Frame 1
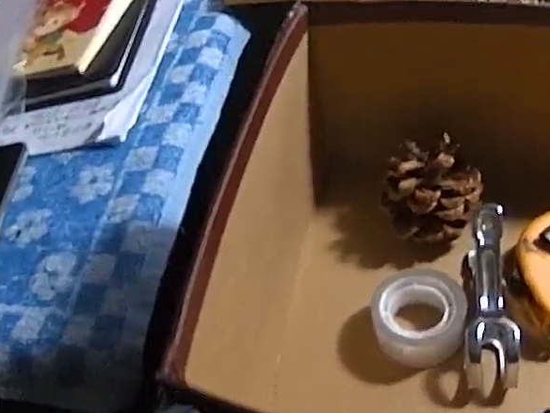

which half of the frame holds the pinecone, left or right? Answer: Right.
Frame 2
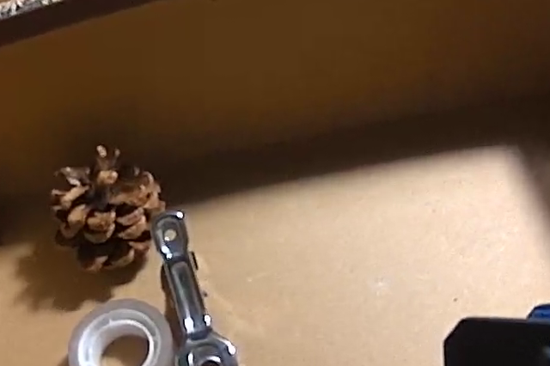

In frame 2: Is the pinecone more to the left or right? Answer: Left.
